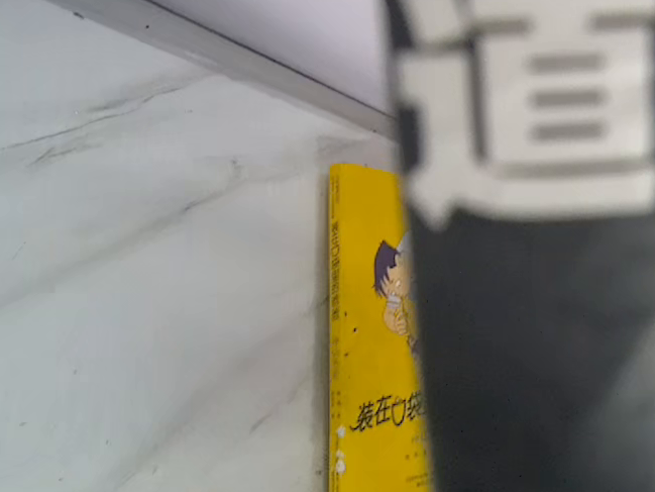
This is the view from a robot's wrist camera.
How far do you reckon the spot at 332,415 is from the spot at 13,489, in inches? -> 6.7 in
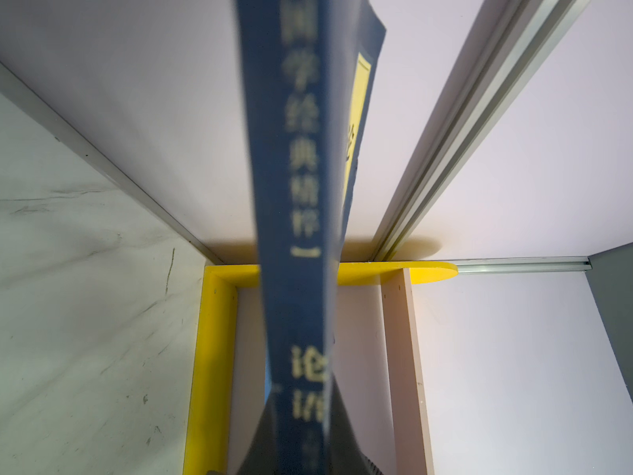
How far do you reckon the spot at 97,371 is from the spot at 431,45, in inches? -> 16.6 in
